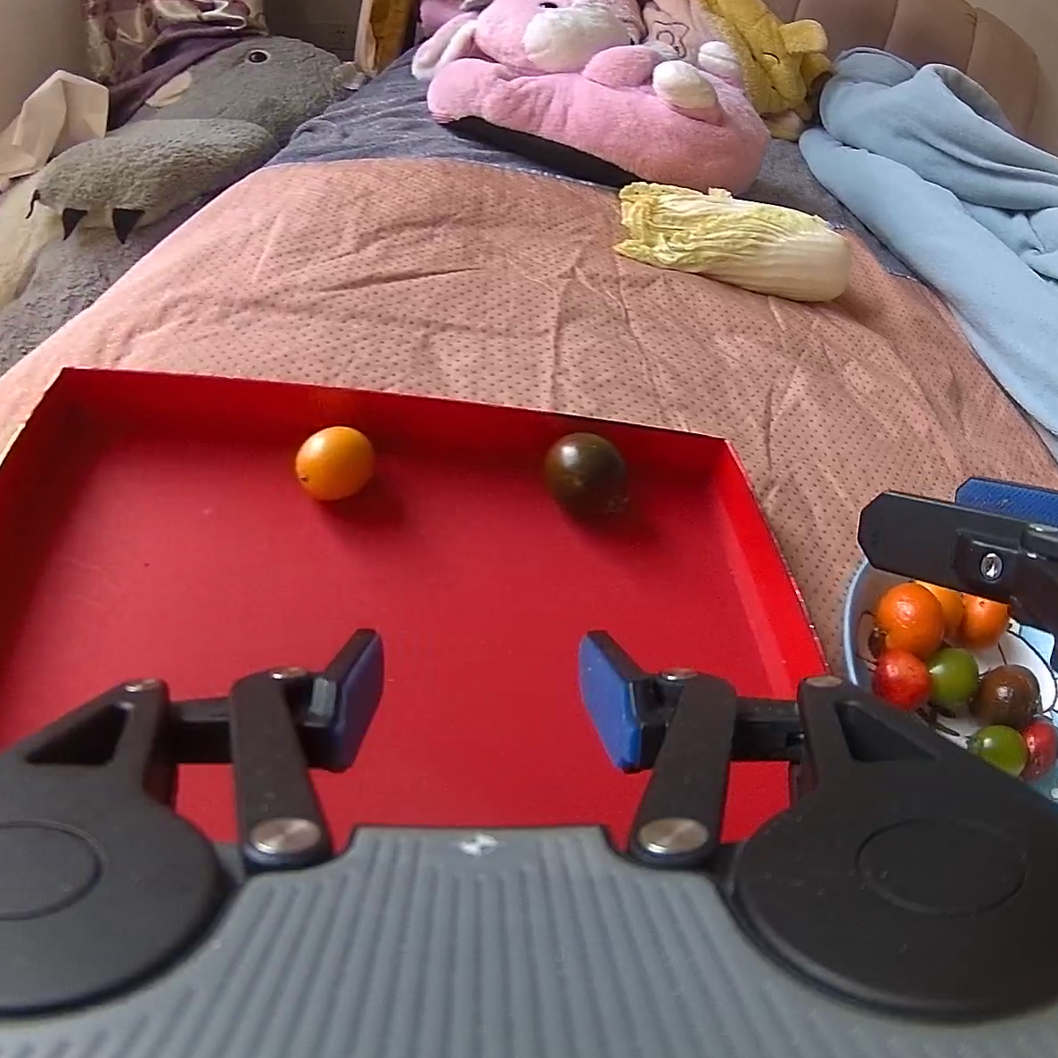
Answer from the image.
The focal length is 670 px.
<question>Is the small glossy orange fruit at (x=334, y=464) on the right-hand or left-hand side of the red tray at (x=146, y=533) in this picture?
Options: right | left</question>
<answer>right</answer>
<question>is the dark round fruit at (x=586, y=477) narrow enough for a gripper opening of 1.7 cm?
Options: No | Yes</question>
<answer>No</answer>
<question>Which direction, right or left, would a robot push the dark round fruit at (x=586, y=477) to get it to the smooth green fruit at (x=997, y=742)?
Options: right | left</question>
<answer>right</answer>
